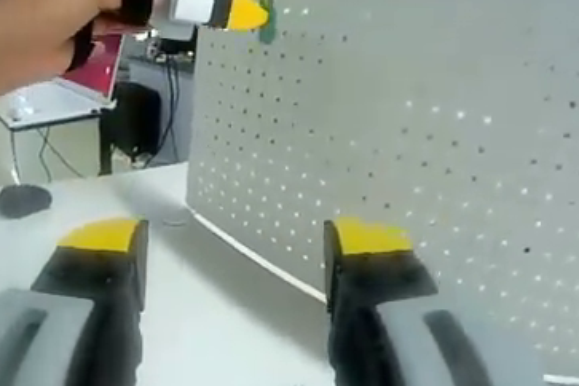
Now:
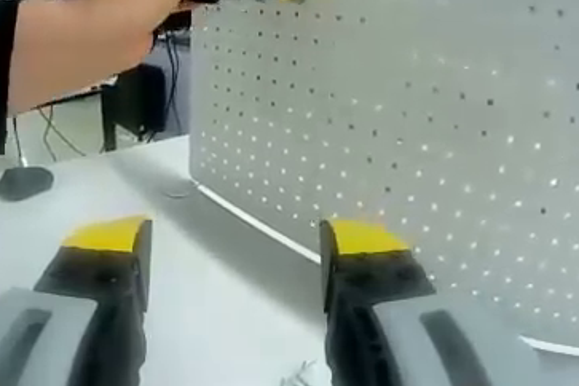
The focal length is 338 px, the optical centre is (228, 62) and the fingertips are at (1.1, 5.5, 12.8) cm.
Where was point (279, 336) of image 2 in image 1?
[271, 362]
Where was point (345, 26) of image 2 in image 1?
[338, 63]
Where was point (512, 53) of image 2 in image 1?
[502, 103]
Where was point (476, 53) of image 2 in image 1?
[467, 102]
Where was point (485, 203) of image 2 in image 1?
[473, 242]
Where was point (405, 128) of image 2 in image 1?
[397, 170]
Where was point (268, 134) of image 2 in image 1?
[267, 170]
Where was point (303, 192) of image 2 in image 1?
[298, 226]
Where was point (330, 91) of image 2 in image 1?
[329, 133]
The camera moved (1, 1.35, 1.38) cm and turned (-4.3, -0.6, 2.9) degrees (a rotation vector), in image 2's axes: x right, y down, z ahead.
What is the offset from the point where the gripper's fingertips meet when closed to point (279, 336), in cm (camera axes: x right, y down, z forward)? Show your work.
Same point in image 1: (271, 362)
Lens distortion: too large to triangulate
Depth: about 23.4 cm
Right of the camera: about 4.8 cm
Down from the camera: about 25.4 cm
From the fingertips = (right, down, depth) - fingertips = (4.8, 25.4, 23.4) - (1.1, 5.5, 12.8) = (3.7, 19.9, 10.6) cm
Would the fingertips close on that exact spot? no
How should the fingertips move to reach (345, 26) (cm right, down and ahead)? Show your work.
Same point in image 1: (338, 63)
Lens distortion: small
With the camera's turn undone = (338, 63) rotated by (4.3, 0.6, -2.9) degrees = (342, 32)
Disparity in y = 32 - 26 = 6 px, too small to triangulate
Depth: about 30.6 cm
Right of the camera: about 11.1 cm
Down from the camera: about -3.4 cm
From the fingertips = (right, down, depth) - fingertips = (11.1, -3.4, 30.6) - (1.1, 5.5, 12.8) = (10.0, -8.9, 17.8) cm
Would the fingertips close on that exact spot? no
